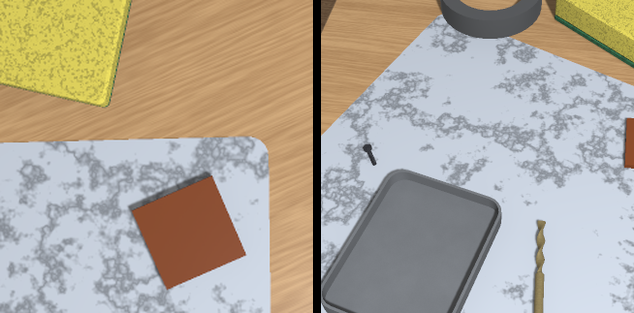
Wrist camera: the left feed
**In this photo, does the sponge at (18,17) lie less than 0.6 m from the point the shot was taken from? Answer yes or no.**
Yes

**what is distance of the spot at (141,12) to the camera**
Somewhere near 0.379 m.

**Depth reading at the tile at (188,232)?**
It's roughly 0.376 m from the lens.

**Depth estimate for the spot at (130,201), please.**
I'd say 0.381 m.

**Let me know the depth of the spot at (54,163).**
The depth is 0.381 m.

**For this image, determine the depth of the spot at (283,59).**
The spot at (283,59) sits about 0.379 m away.

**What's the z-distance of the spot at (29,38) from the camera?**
0.345 m or so.

